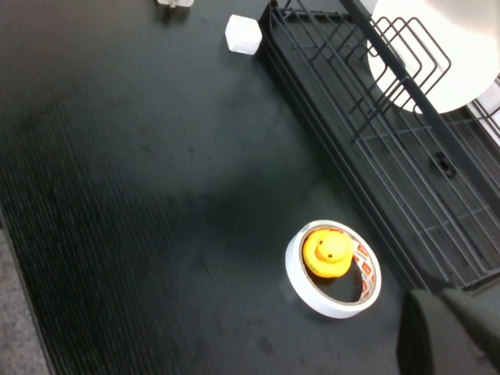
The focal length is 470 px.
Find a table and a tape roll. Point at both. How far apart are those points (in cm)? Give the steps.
Table: pixel (141, 196), depth: about 42.1 cm
Tape roll: pixel (309, 294), depth: about 42.9 cm
Gap in the image plane: about 17.4 cm
Depth gap = 42.9 - 42.1 = 0.8 cm
Straight-line distance = sqrt(gap in the image plane^2 + depth gap^2) = sqrt(17.4^2 + 0.8^2) = 17.4 cm
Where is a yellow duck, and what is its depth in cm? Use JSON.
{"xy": [328, 251], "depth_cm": 43.4}
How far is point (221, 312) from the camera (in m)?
0.39
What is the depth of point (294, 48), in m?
0.61
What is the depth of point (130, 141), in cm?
44.7
